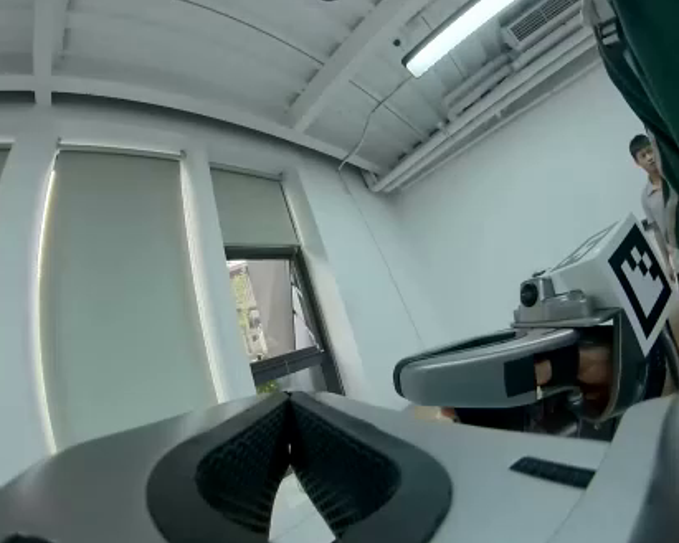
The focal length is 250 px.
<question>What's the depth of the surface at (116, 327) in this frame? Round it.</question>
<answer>29in</answer>
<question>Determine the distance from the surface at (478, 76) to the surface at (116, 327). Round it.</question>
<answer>117in</answer>
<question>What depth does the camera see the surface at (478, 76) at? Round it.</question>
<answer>68in</answer>
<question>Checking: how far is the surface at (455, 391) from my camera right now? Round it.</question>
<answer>5in</answer>
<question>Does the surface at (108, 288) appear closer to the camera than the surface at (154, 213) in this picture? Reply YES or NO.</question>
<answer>YES</answer>
